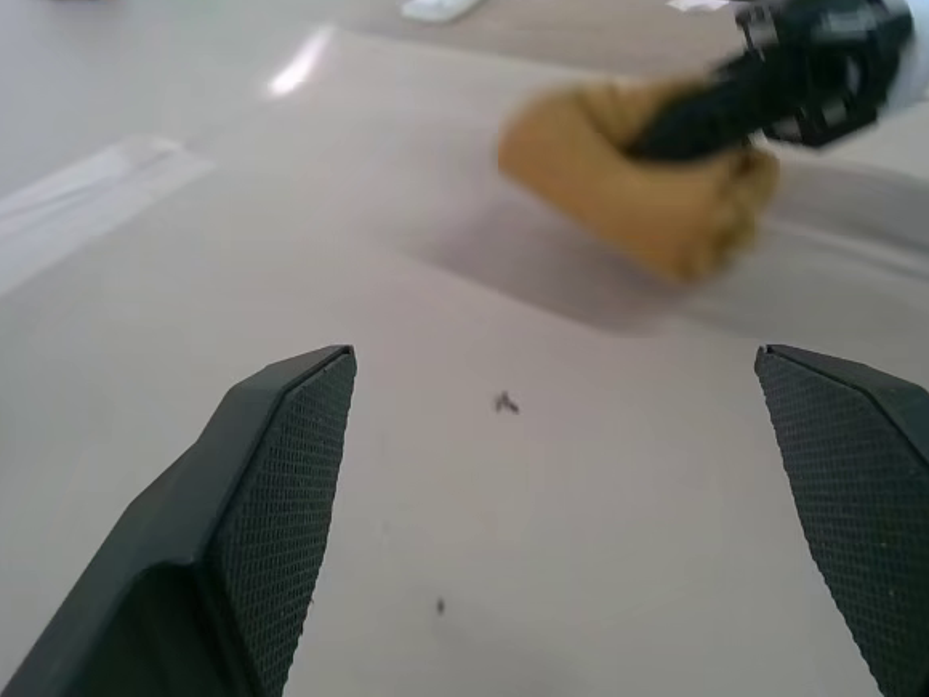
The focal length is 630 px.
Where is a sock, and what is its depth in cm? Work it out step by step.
Pixel: (625, 169)
Edge pixels: (546, 90), (753, 229)
Size in the image = √((753 − 546)² + (229 − 90)²) = 249 px
True size ≈ 9.3 cm
Depth = focal length × true size / size in the image = 630 × 9.3 / 249 = 23.5 cm
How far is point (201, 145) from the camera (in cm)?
31.5
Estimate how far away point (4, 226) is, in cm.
25.4
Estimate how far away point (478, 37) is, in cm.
46.6
